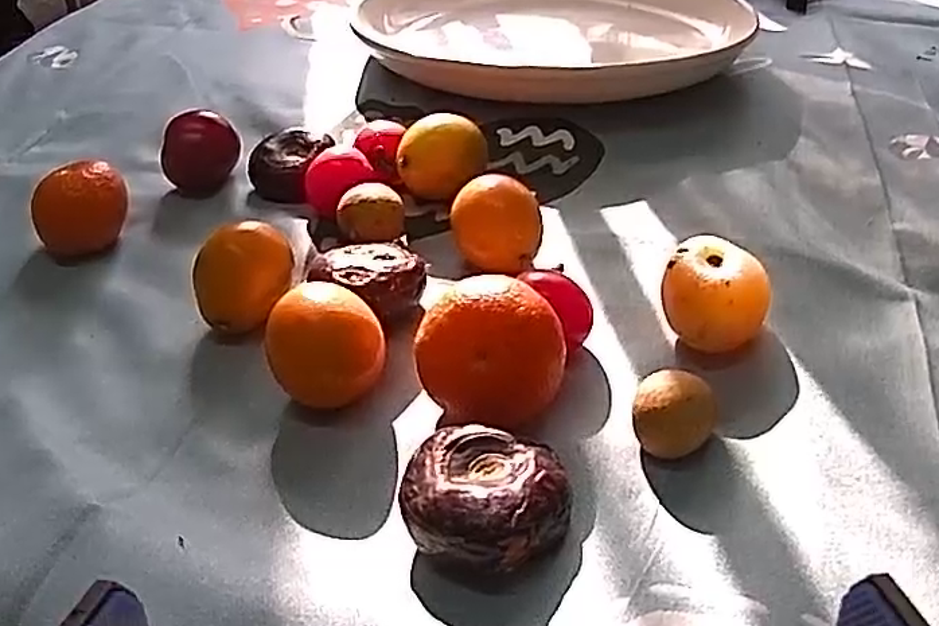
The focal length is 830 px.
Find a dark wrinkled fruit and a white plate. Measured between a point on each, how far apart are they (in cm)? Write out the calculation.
Dark wrinkled fruit: at (489, 501), depth ≈ 20.1 cm
White plate: at (480, 27), depth ≈ 53.8 cm
Offset across the image ≈ 25.8 cm
Depth offset = 53.8 - 20.1 = 33.7 cm
Distance = √(offset across the image² + depth offset²) = √(25.8² + 33.7²) = 42.4 cm
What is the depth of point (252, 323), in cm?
29.0
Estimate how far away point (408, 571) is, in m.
0.212
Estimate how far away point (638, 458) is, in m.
0.241
